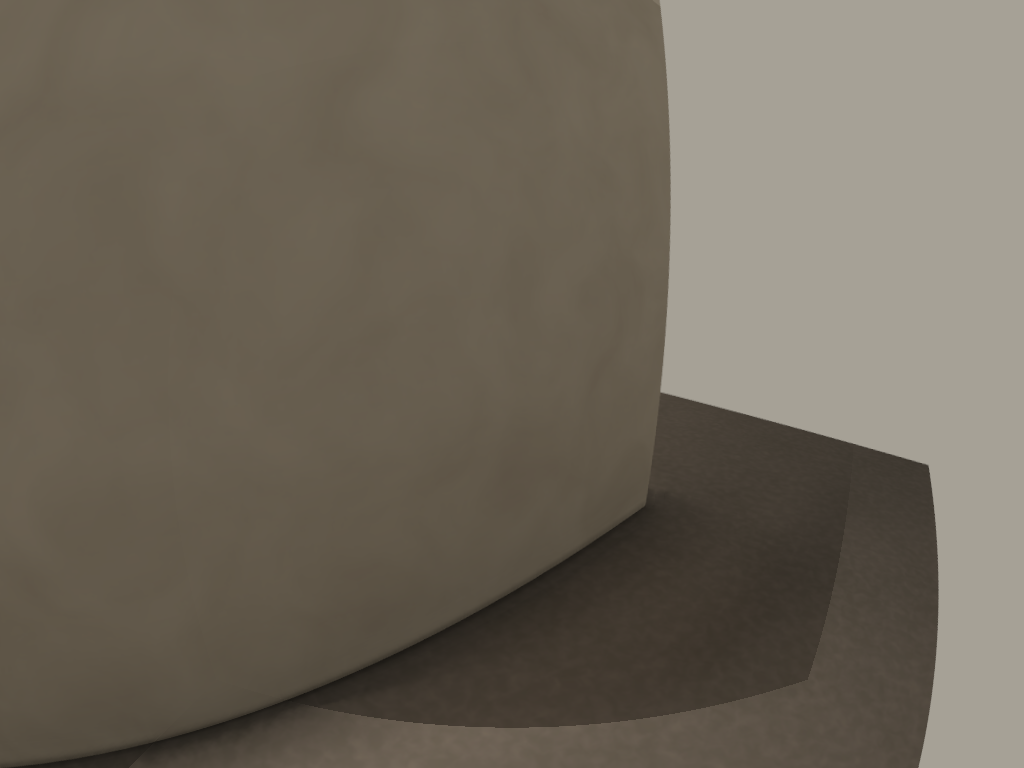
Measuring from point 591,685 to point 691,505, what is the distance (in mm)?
1175

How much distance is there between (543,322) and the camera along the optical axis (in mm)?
1257

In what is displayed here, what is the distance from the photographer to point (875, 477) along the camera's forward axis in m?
2.034

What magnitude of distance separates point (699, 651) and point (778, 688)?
0.959ft

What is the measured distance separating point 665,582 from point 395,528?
1026 mm

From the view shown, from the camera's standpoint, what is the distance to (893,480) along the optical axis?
6.445ft

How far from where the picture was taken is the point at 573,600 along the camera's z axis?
1.389 meters

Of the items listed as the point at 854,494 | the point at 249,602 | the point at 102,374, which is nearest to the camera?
the point at 102,374

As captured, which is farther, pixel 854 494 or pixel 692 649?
pixel 854 494

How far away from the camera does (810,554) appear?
1482mm

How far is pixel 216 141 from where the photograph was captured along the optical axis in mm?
589

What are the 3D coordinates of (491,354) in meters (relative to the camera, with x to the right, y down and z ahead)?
(-0.054, -0.078, 1.151)

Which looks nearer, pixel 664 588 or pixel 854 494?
pixel 664 588

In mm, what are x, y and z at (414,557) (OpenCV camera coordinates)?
(-267, 475, 1113)

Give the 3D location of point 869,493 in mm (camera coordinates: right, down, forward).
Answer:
(2057, 630, 1873)

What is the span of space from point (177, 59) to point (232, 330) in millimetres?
555

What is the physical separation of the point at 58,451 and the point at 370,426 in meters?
0.694

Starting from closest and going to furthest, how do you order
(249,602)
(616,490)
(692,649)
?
(249,602) < (692,649) < (616,490)

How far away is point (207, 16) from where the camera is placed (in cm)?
47.7

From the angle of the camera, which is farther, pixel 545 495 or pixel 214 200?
pixel 545 495

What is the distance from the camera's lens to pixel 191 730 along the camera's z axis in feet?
2.253

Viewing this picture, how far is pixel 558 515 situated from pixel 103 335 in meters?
1.438

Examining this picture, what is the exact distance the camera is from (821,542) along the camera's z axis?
1.546m
